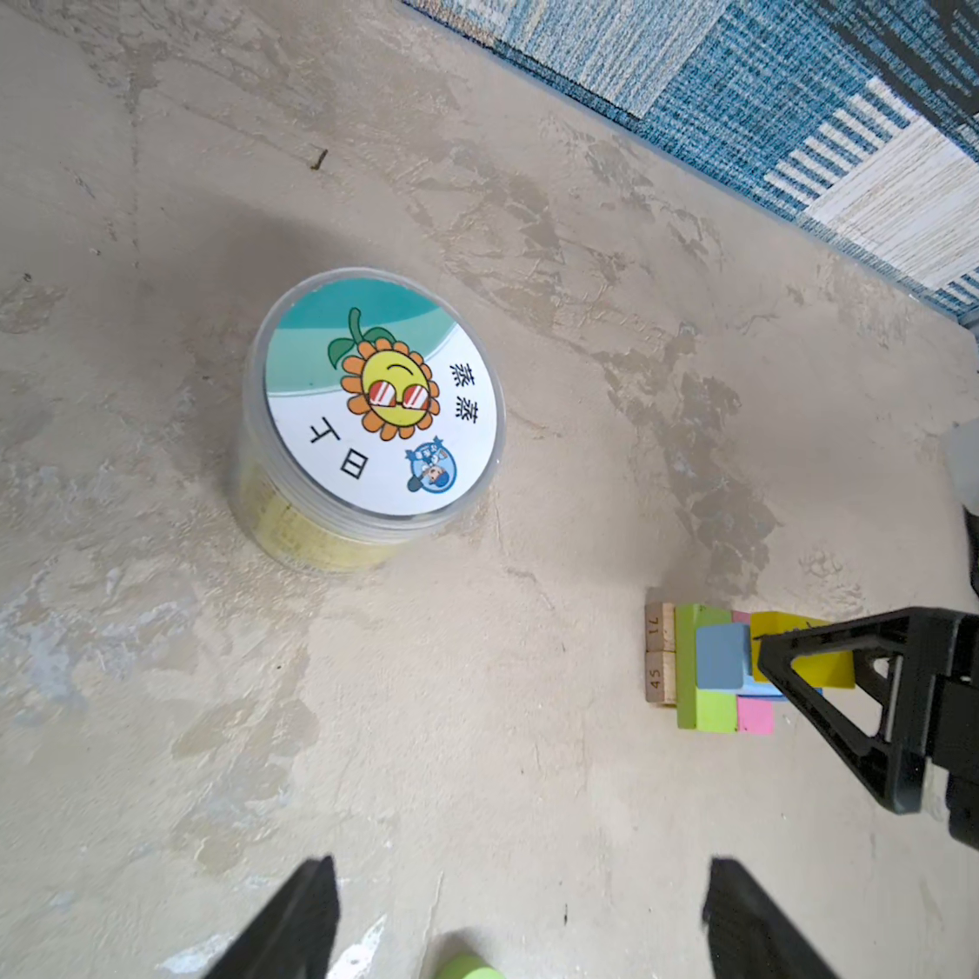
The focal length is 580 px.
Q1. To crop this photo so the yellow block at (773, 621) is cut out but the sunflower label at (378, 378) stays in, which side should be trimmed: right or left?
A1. Right

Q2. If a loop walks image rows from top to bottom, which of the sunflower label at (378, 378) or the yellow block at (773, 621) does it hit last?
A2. The yellow block

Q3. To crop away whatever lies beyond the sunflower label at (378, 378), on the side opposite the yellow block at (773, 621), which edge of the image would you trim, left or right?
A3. Left

